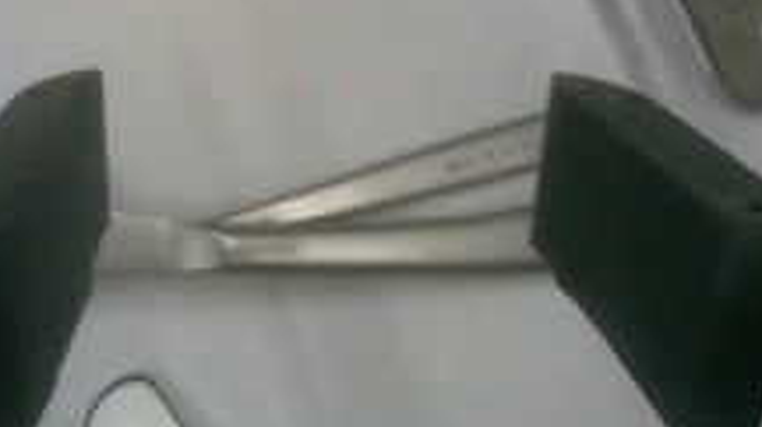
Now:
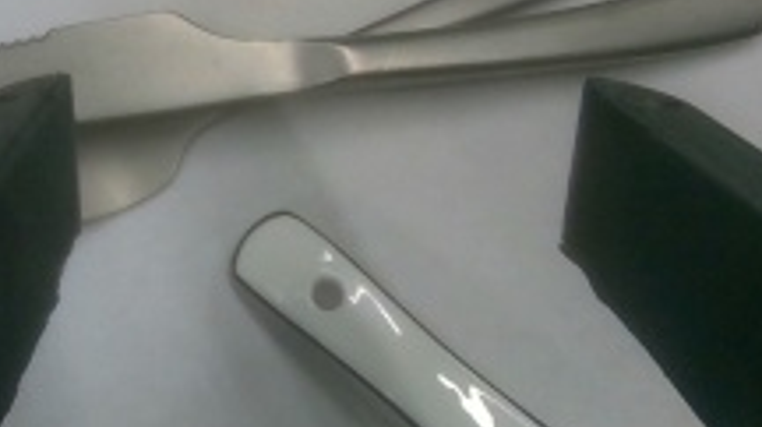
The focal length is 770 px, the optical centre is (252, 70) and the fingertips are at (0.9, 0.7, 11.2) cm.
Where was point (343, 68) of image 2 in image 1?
[220, 256]
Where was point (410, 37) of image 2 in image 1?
[285, 230]
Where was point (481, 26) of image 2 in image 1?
[356, 225]
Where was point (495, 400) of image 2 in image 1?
out of view
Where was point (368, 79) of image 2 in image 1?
[244, 269]
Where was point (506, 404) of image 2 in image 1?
out of view
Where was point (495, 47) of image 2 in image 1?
[365, 249]
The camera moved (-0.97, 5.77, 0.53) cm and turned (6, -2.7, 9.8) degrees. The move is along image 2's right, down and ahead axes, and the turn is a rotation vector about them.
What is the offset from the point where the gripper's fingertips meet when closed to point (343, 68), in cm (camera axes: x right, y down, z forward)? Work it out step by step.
Match in image 1: (220, 256)
Lens distortion: small
Corrected for the turn = (220, 256) rotated by (-6, 2.7, -9.8) degrees = (296, 343)
Parallax in y = 343 - 68 = 275 px
Pixels from centre = 343 - 70 = 273 px
Depth = (focal length · move down - pixels from centre · move ahead) / parallax = (770 · 5.77 - 273 · 0.53) / 275 = (4442.9 - 144.69) / 275 = 4298.21 / 275 = 15.6 cm
Right of the camera = (x - centre x) · depth / focal length = (343 - 252) · 15.6 / 770 = 1.8 cm
Down from the camera = (y - centre y) · depth / focal length = (68 - 70) · 15.6 / 770 = 0.0 cm
Offset = (right, down, depth) - fingertips = (1.8, 0.0, 15.6) - (0.9, 0.7, 11.2) = (0.9, -0.7, 4.4) cm
Is that point where the fingertips would close? no
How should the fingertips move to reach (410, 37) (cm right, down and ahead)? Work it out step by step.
Match in image 1: (285, 230)
Lens distortion: small
Corrected for the turn = (285, 230) rotated by (-6, 2.7, -9.8) degrees = (357, 305)
Parallax in y = 305 - 37 = 268 px
Pixels from centre = 305 - 70 = 235 px
Depth = (focal length · move down - pixels from centre · move ahead) / parallax = (770 · 5.77 - 235 · 0.53) / 268 = (4442.9 - 124.55) / 268 = 4318.35 / 268 = 16.1 cm
Right of the camera = (x - centre x) · depth / focal length = (410 - 252) · 16.1 / 770 = 3.3 cm
Down from the camera = (y - centre y) · depth / focal length = (37 - 70) · 16.1 / 770 = -0.7 cm
Offset = (right, down, depth) - fingertips = (3.3, -0.7, 16.1) - (0.9, 0.7, 11.2) = (2.4, -1.4, 4.9) cm
Is that point where the fingertips would close? no
